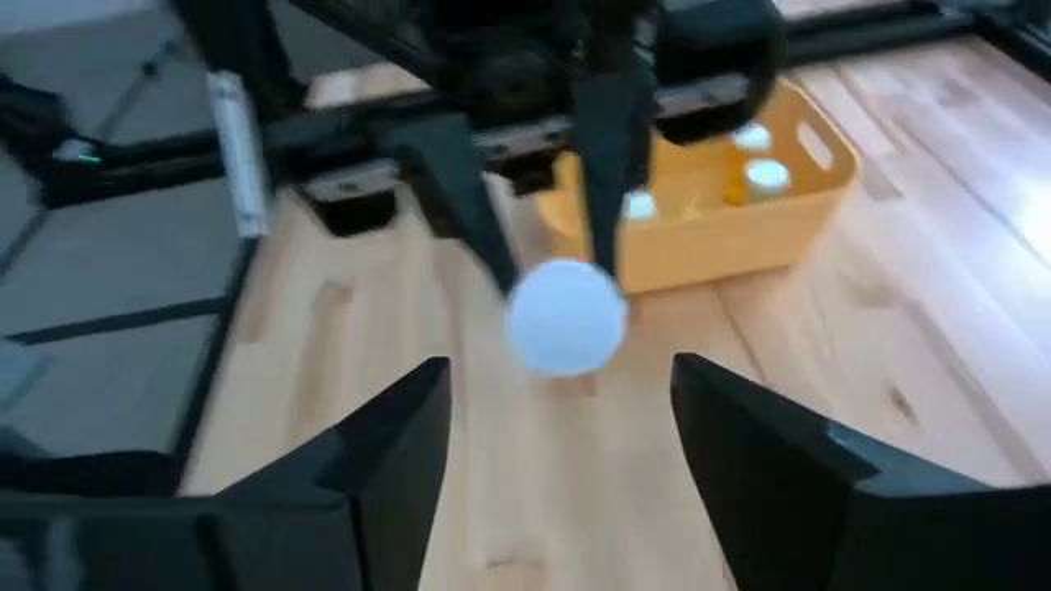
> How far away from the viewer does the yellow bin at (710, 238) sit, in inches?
13.1
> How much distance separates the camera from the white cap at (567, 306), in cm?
12.0
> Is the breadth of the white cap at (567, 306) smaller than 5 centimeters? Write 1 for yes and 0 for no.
1
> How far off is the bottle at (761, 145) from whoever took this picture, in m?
0.379
